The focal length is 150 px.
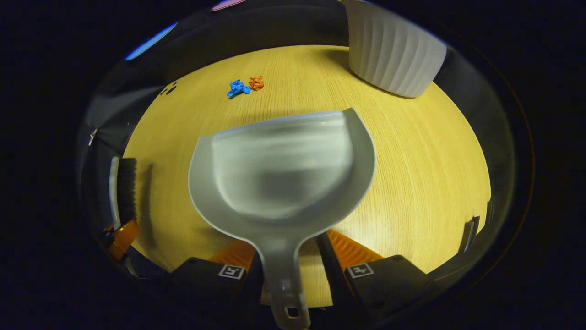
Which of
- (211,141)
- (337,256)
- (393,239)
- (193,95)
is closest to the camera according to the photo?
(337,256)

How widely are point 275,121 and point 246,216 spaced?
0.136 metres

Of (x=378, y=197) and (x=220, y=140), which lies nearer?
(x=378, y=197)

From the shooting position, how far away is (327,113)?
0.174 metres

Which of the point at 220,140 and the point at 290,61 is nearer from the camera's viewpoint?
the point at 220,140

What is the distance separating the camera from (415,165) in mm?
153

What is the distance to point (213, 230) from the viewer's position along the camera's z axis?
0.152 m

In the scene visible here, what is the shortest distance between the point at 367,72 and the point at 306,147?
21.6 centimetres

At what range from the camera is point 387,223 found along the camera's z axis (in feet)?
0.438

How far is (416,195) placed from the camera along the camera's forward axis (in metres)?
0.139

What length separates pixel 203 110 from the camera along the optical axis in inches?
9.13

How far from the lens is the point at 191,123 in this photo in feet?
0.735

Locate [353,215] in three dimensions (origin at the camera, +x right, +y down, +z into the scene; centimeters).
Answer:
(6.5, 5.7, 14.3)

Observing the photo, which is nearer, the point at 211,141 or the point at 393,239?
the point at 393,239

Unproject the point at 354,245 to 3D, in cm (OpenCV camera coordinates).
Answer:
(5.1, 7.3, 9.9)

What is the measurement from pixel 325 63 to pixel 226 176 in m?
0.350

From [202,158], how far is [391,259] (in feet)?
0.743

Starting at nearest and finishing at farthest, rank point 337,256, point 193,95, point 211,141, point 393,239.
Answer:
1. point 337,256
2. point 393,239
3. point 211,141
4. point 193,95

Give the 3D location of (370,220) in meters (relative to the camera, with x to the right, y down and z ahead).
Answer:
(0.086, 0.066, 0.138)

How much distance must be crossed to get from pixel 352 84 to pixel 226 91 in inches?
9.95

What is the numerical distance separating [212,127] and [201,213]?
16.6 centimetres

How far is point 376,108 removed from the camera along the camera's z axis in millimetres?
194

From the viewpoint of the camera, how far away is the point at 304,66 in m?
0.255
